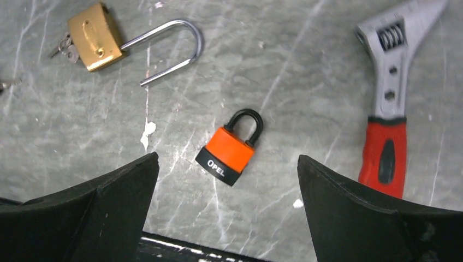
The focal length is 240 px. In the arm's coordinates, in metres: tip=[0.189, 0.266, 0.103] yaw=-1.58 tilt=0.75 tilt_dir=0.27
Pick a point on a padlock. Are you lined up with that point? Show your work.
Padlock: pixel (224, 156)
Going straight down, the gripper lands at: (251, 136)
Offset right in the picture ≈ -0.024 m
Offset up in the picture ≈ -0.017 m
Picture right, in the arm's axes = (cos(yaw), sin(yaw)) = (cos(-1.58), sin(-1.58)) = (-0.009, -1.000)
Picture up, in the arm's axes = (-sin(yaw), cos(yaw)) = (1.000, -0.009)
Move = offset right × picture right + offset up × picture up = -0.024 × (-0.009, -1.000) + (-0.017) × (1.000, -0.009) = (-0.017, 0.024) m
Goal = tip + move = (0.189, 0.266) + (-0.017, 0.024) = (0.172, 0.290) m
Distance to move = √((-0.017)² + 0.024²) = 0.029 m
Lined up (within 0.02 m)? 0.029 ≥ 0.02, so no
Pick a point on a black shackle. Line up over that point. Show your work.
Black shackle: pixel (245, 112)
Going straight down, the gripper lands at: (251, 136)
Offset right in the picture ≈ -0.006 m
Offset up in the picture ≈ 0.024 m
Picture right, in the arm's axes = (cos(yaw), sin(yaw)) = (cos(-1.58), sin(-1.58)) = (-0.009, -1.000)
Picture up, in the arm's axes = (-sin(yaw), cos(yaw)) = (1.000, -0.009)
Move = offset right × picture right + offset up × picture up = -0.006 × (-0.009, -1.000) + 0.024 × (1.000, -0.009) = (0.024, 0.006) m
Goal = tip + move = (0.189, 0.266) + (0.024, 0.006) = (0.213, 0.272) m
Distance to move = √(0.024² + 0.006²) = 0.025 m
Already lined up (within 0.02 m)? 0.025 ≥ 0.02, so no
